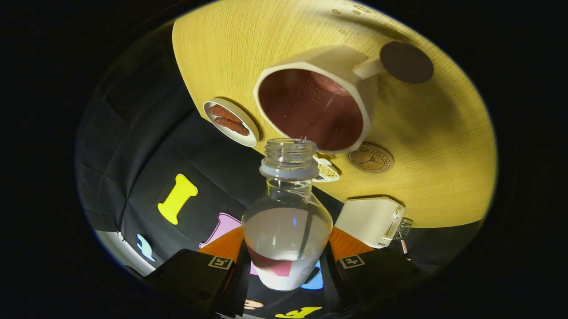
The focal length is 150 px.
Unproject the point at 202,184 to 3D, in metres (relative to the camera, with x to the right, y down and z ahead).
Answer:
(-0.414, 0.109, 0.612)

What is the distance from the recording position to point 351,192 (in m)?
0.483

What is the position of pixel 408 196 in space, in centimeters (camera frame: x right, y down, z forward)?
(34.7, 10.5, 30.3)

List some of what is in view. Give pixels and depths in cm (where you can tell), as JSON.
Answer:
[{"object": "round tan badge", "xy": [370, 158], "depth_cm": 26.0}, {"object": "cream box", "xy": [370, 221], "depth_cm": 30.5}, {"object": "bottle", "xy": [287, 221], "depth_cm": 7.9}, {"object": "small printed card", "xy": [326, 172], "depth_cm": 38.7}, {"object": "table", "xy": [443, 169]}, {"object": "cup", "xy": [315, 104]}]

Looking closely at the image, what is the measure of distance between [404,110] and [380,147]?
0.100m

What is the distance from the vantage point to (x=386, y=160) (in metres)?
0.237

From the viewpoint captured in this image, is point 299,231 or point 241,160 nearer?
point 299,231

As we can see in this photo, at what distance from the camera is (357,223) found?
34.6 cm

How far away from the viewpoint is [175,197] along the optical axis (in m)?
0.573

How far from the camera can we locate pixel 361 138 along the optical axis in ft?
0.333

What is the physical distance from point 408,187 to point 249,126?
449mm

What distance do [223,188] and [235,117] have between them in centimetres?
40.8

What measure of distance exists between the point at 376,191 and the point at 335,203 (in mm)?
309

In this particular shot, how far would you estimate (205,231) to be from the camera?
55.1 cm

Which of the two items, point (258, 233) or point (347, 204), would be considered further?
point (347, 204)

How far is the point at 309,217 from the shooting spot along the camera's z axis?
0.267ft

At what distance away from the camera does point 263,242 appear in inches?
3.08

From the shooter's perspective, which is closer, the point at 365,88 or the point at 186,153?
the point at 365,88
